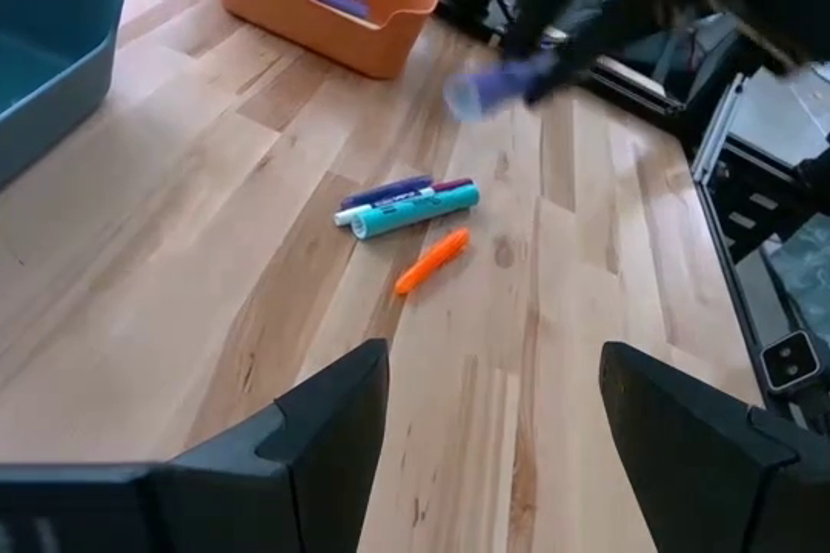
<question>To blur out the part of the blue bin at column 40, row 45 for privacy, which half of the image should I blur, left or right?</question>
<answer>Left</answer>
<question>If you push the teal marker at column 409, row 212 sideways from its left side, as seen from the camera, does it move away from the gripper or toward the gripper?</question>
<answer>Toward the gripper</answer>
